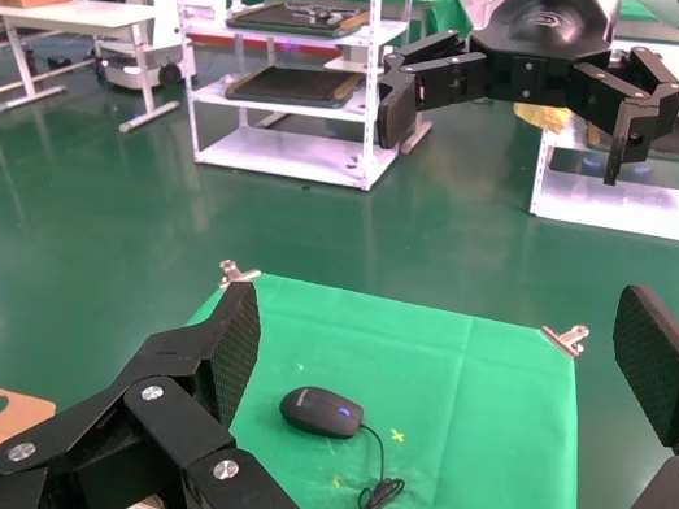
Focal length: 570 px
1. Is the spot at pixel (274, 446) nearer than 40cm to the camera or not?
A) No B) Yes
A
2. Check whether the distance from the camera to the spot at pixel (407, 433) exceeds 40cm.
A) Yes B) No
A
3. Distance between the spot at pixel (458, 501) and the spot at pixel (425, 501) please
A) 3.8cm B) 1.2cm C) 0.6cm D) 2.1cm
A
4. From the viewpoint of this shot, is the spot at pixel (373, 470) under 30cm away?
A) No B) Yes
A
5. Tell me: the spot at pixel (425, 501) or the spot at pixel (486, 407), which is nearer the camera?
A) the spot at pixel (425, 501) B) the spot at pixel (486, 407)
A
6. Estimate, in the real 3D scene, the distance from the spot at pixel (407, 433) to the spot at pixel (373, 470).
A) 4.7cm B) 7.1cm
B
7. Estimate the distance that separates the spot at pixel (557, 460) and the spot at pixel (486, 407).
A) 2.4cm B) 11.4cm C) 6.8cm D) 4.1cm
B
8. Range to the spot at pixel (557, 460)?
A) 65.6cm B) 45.3cm
A
